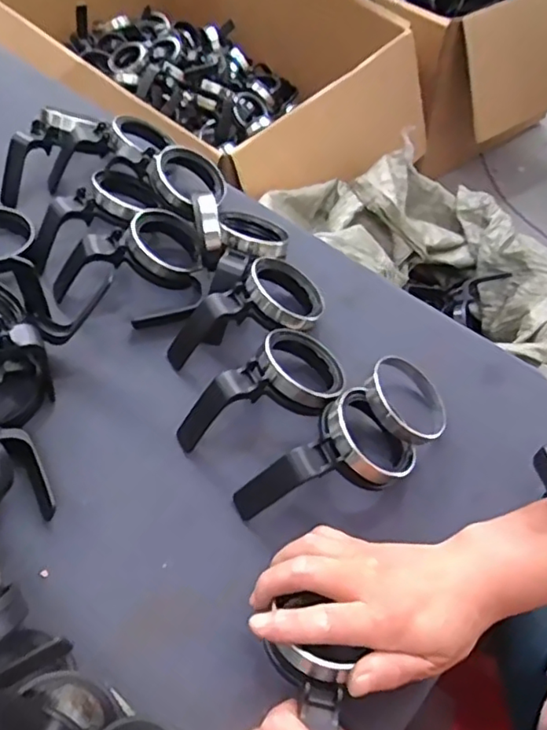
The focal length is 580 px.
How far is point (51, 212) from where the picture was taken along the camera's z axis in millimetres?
511

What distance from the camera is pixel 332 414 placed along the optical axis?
0.425 meters

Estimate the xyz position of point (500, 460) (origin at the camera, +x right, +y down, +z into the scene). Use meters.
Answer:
(0.176, 0.074, 0.452)

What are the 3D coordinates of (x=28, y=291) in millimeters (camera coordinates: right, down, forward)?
(-194, -58, 462)

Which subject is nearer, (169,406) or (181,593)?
(181,593)

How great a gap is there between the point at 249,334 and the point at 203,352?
42mm

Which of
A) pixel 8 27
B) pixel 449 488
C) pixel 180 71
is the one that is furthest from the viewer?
pixel 180 71

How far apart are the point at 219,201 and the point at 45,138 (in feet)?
0.592

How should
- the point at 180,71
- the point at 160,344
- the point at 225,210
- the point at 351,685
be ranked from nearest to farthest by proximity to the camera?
the point at 351,685
the point at 160,344
the point at 225,210
the point at 180,71

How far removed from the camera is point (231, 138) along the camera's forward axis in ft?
3.436

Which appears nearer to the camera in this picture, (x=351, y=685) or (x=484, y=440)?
(x=351, y=685)

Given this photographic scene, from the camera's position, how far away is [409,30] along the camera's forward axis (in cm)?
91.5

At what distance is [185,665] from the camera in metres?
0.364

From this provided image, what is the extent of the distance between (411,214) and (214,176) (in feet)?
1.565

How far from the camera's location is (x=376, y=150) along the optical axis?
1.061m

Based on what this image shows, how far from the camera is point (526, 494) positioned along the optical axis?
0.442 m

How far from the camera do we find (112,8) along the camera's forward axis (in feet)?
4.200

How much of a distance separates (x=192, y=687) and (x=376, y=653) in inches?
4.72

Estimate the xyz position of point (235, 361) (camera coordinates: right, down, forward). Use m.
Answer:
(-0.032, -0.003, 0.488)

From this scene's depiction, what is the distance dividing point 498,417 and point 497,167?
926mm

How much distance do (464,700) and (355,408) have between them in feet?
1.366

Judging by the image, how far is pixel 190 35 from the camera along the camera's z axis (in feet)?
3.664
